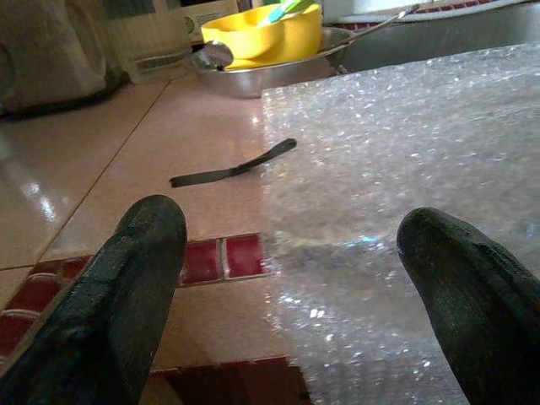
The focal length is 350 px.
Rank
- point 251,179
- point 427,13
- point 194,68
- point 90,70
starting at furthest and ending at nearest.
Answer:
point 427,13 → point 90,70 → point 194,68 → point 251,179

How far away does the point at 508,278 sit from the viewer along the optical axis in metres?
0.064

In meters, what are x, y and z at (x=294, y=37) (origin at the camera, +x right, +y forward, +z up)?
(0.018, 0.280, 0.136)

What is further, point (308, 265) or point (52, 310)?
point (308, 265)

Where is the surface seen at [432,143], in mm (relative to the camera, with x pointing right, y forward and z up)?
(79, 169, 30)

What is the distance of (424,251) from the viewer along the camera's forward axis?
0.089 m

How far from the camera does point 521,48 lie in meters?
0.246

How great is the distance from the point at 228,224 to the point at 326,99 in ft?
0.401

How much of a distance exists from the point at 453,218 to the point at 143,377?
8.2cm

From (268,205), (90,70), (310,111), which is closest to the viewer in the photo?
(268,205)

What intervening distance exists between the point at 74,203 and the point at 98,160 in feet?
0.185

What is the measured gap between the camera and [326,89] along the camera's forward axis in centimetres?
25.2

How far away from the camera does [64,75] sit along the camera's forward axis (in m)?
0.351

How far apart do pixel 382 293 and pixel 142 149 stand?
0.206m

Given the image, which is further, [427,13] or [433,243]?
[427,13]

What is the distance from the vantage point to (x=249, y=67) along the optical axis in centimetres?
28.2

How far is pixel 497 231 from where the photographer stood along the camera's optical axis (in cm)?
12.3

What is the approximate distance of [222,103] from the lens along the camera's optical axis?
31.3 centimetres

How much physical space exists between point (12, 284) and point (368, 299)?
0.161 meters

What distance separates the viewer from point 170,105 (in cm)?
33.6

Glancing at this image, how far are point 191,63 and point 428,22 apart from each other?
0.412m

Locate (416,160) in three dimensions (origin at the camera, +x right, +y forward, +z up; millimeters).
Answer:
(67, 159, 20)

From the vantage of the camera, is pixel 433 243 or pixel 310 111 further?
pixel 310 111
